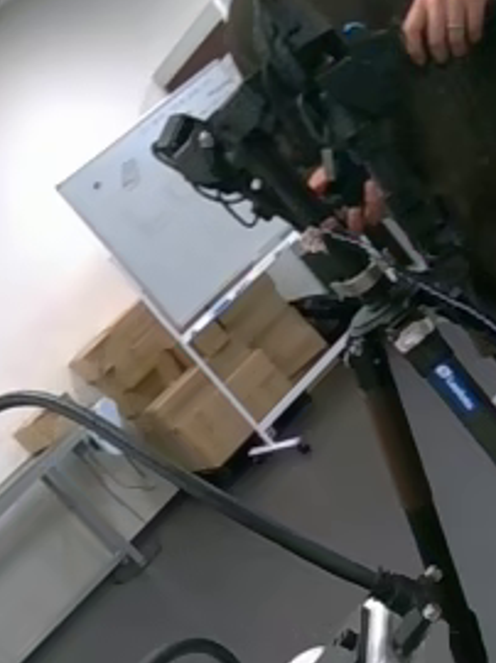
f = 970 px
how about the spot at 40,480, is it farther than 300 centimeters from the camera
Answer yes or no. Yes
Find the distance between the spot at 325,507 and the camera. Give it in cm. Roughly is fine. It's 382 centimeters away.
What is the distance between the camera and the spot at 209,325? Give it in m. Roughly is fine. It's roughly 5.17 meters from the lens.
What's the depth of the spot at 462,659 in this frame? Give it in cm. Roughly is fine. The depth is 124 centimeters.
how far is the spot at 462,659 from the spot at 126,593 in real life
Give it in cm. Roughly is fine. roughly 372 centimeters
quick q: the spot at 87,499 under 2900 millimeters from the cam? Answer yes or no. No
